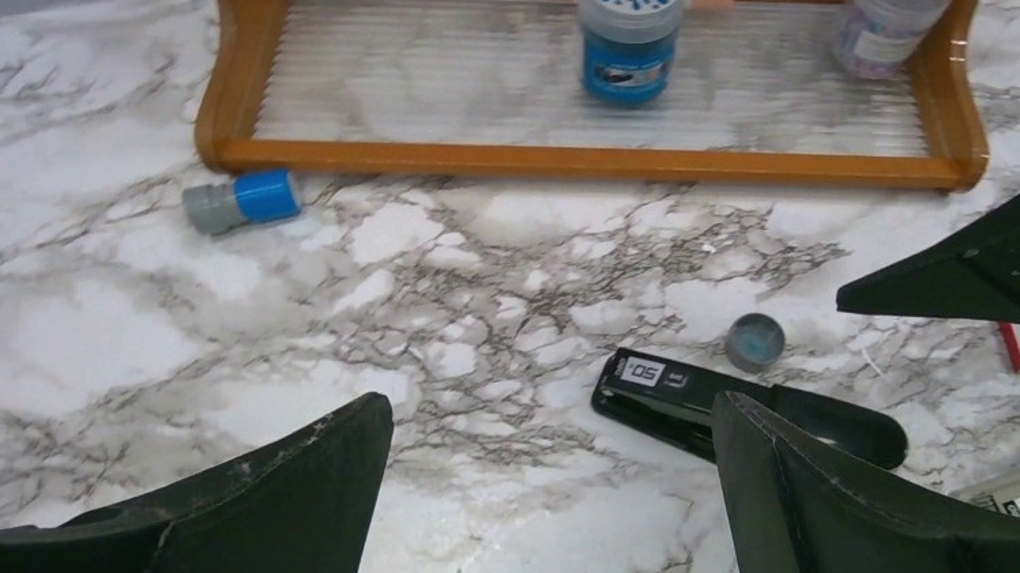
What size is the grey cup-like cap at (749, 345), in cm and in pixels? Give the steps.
Real span ~ 3.6 cm
Edges: (732, 363), (775, 321)
Apparent span = sqrt((775 - 732)**2 + (363 - 321)**2) = 60 px
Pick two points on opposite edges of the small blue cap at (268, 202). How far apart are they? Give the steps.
Real span ~ 2.8 cm
Edges: (263, 172), (272, 219)
Apparent span = sqrt((272 - 263)**2 + (219 - 172)**2) = 48 px
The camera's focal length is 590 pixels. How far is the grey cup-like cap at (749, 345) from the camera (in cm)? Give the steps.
Distance = focal length * real span / apparent span = 590 * 3.6 / 60 = 35.4 cm
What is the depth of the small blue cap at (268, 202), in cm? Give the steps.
Distance = focal length * real span / apparent span = 590 * 2.8 / 48 = 34.4 cm
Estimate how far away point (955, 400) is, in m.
0.342
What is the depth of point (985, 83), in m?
0.438
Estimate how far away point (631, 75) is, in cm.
37.4
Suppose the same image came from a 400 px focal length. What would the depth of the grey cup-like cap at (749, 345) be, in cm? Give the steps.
Distance = focal length * real span / apparent span = 400 * 3.6 / 60 = 24.0 cm
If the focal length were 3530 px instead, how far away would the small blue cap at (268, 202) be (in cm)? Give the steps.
Distance = focal length * real span / apparent span = 3530 * 2.8 / 48 = 205.9 cm
